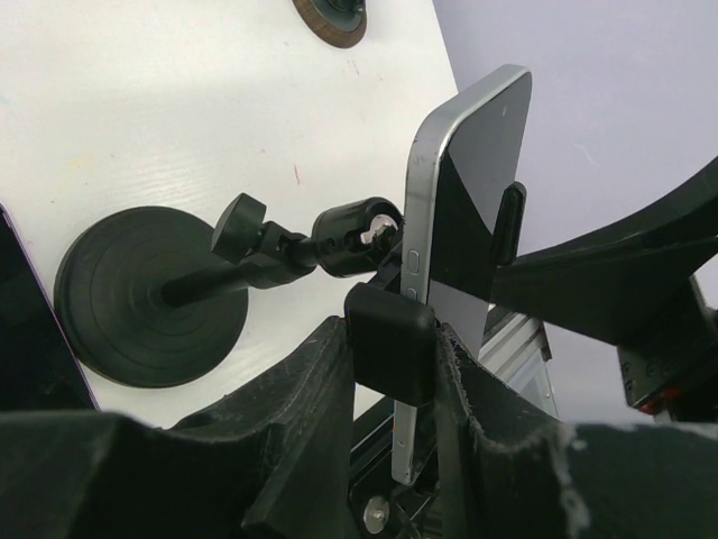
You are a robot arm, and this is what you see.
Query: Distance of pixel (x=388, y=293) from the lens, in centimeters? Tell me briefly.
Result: The depth of pixel (x=388, y=293) is 12.8 cm.
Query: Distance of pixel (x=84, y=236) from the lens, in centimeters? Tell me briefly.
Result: The depth of pixel (x=84, y=236) is 29.6 cm.
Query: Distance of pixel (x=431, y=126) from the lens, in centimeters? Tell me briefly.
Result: The depth of pixel (x=431, y=126) is 11.3 cm.
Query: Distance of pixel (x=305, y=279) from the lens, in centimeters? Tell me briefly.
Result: The depth of pixel (x=305, y=279) is 40.7 cm.
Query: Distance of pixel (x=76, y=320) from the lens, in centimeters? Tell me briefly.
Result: The depth of pixel (x=76, y=320) is 28.4 cm.
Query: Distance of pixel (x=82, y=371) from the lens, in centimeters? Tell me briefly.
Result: The depth of pixel (x=82, y=371) is 28.9 cm.
